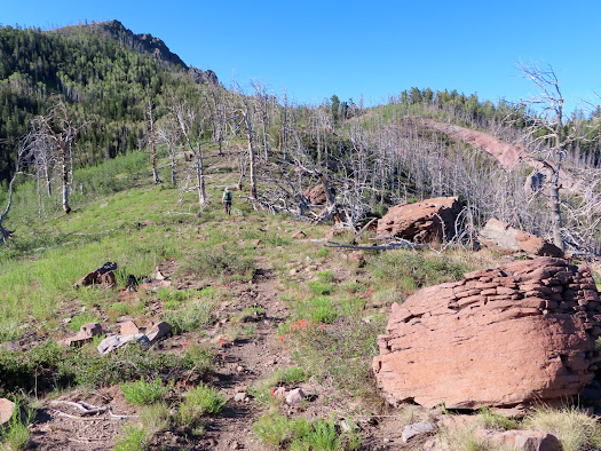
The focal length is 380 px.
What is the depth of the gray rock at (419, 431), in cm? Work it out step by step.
Edges: (401, 437), (435, 423)
Real size ≈ 37.2 cm
Apparent size = √((435 − 401)² + (437 − 423)²) = 37 px
Depth = focal length × real size ÷ apparent size = 380 × 37.2 ÷ 37 = 382.1 cm
